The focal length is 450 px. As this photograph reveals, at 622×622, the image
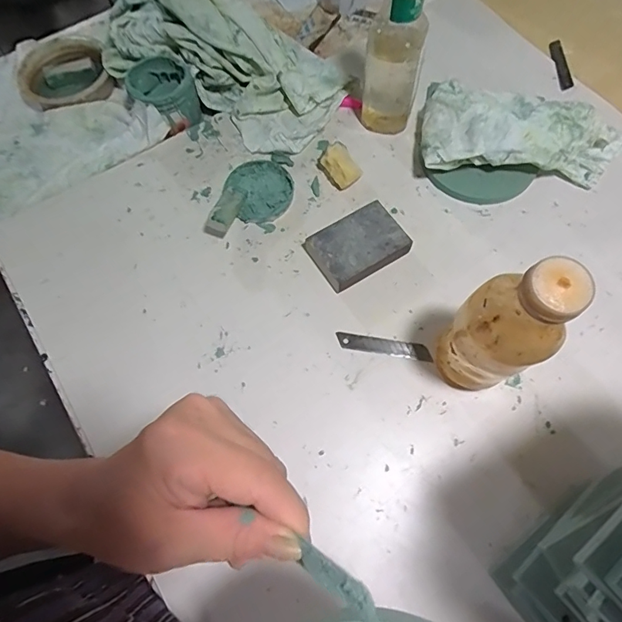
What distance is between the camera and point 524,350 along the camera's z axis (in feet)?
1.059

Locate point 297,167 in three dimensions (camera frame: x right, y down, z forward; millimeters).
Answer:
(-17, -180, 568)

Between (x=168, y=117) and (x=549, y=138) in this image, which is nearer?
(x=549, y=138)

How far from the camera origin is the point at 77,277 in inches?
20.83

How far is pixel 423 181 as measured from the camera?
560mm

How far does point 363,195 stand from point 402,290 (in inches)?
5.13

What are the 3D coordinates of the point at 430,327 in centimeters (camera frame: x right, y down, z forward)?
(12.9, 1.7, 48.9)

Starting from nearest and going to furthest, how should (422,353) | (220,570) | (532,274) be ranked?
(532,274) → (220,570) → (422,353)

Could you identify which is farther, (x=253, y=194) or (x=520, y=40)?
(x=520, y=40)

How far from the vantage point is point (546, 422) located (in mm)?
449

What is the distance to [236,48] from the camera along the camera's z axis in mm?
555

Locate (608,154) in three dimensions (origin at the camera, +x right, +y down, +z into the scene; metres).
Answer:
(0.366, -0.192, 0.558)

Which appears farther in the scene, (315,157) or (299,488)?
(315,157)

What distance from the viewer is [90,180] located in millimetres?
571

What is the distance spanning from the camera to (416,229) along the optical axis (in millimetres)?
536

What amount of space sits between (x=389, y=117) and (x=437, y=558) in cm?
50.5

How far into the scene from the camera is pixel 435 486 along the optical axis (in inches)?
17.05

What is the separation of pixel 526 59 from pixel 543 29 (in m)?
0.075

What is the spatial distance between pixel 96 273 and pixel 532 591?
20.73 inches

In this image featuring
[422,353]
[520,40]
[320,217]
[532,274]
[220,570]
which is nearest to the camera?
[532,274]

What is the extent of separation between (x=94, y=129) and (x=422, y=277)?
48.4 centimetres

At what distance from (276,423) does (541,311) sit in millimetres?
274

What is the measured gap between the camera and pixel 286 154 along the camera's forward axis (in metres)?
0.570
